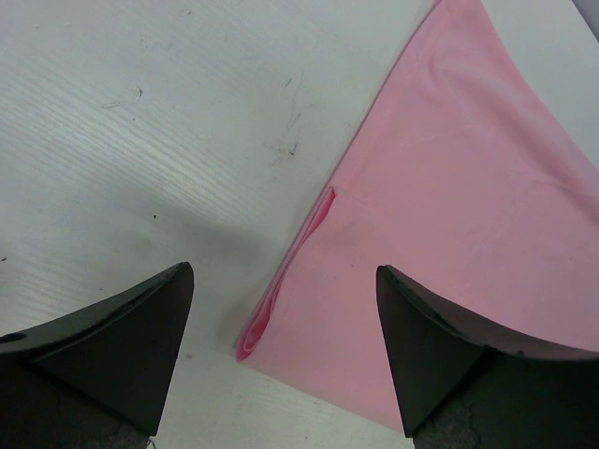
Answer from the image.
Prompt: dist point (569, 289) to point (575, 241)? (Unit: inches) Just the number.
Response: 2.0

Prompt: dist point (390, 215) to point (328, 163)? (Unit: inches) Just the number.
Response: 2.6

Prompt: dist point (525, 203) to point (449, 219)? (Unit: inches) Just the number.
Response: 3.9

